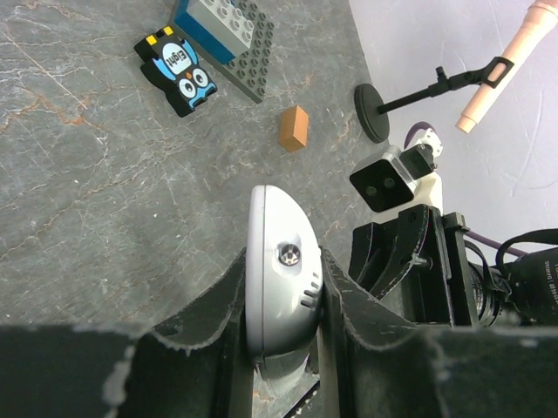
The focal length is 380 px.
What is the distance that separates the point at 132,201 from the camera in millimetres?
290

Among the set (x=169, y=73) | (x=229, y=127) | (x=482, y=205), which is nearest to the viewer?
(x=169, y=73)

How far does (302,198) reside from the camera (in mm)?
472

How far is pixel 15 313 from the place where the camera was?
21.8 centimetres

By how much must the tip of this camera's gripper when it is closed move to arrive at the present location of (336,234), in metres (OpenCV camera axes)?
(0.077, 0.016, 0.369)

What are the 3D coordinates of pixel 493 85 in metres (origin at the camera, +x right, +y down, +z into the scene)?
(0.336, -0.194, 0.572)

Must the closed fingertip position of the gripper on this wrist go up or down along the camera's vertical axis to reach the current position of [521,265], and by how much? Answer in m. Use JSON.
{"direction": "down", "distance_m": 0.021}

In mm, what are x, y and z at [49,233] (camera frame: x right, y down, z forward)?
(-144, 16, 241)

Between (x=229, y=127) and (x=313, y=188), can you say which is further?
(x=313, y=188)

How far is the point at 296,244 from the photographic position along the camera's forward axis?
0.096 m

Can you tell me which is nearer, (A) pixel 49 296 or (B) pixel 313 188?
(A) pixel 49 296

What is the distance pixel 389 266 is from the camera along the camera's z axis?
23.5 cm

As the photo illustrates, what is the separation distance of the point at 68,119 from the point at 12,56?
4.8cm

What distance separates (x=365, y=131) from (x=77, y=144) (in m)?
0.519

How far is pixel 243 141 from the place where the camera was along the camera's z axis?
40.9cm

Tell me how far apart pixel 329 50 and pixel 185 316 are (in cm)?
63.5

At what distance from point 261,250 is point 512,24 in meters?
0.786

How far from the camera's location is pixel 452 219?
0.242 m

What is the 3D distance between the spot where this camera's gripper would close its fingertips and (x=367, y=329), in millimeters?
79

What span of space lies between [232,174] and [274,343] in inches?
11.87

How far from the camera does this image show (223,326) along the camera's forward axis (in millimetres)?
75

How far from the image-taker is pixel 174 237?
31.3 centimetres

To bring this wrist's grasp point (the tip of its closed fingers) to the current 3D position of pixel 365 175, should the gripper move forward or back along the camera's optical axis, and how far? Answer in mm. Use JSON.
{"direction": "forward", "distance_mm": 143}

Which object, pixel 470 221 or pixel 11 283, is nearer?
pixel 11 283

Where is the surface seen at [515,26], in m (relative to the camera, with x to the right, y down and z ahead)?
(0.427, -0.330, 0.654)

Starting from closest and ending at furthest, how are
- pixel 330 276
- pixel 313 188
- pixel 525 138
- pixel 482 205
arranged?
pixel 330 276
pixel 313 188
pixel 525 138
pixel 482 205

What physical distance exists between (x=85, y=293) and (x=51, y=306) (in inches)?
0.81
